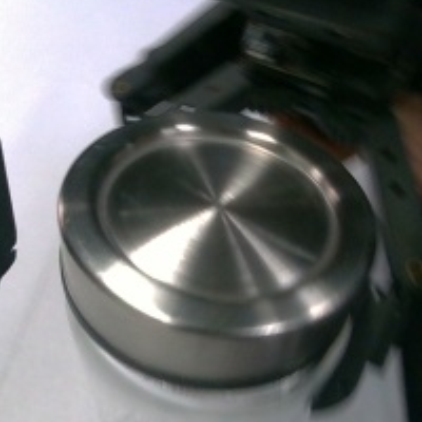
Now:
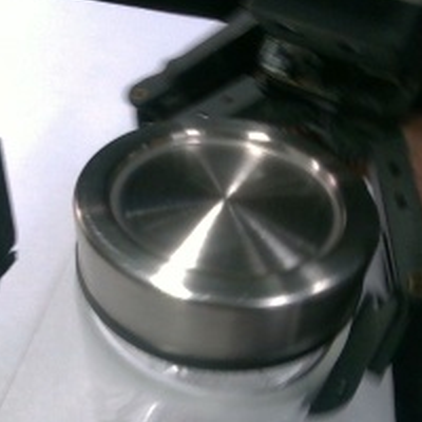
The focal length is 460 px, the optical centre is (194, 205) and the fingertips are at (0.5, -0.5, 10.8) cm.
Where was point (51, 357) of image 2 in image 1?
[45, 352]
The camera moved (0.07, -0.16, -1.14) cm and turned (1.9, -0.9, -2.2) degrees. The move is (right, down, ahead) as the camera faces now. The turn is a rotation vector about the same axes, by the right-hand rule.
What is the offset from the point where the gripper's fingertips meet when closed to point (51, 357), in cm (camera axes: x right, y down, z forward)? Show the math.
Same point in image 1: (45, 352)
Lens distortion: small
With the camera's turn undone = (45, 352) rotated by (-1.9, 0.9, 2.2) degrees = (46, 362)
Disparity in x = 46 - 51 = -5 px, too small to triangulate
Estimated depth: about 24.9 cm
Right of the camera = (x - centre x) * depth / focal length = (51 - 194) * 24.9 / 460 = -7.7 cm
Down from the camera = (y - centre y) * depth / focal length = (357 - 205) * 24.9 / 460 = 8.2 cm
Offset = (right, down, depth) - fingertips = (-7.7, 8.2, 24.9) - (0.5, -0.5, 10.8) = (-8.2, 8.7, 14.1) cm
Is that point where the fingertips would close? no
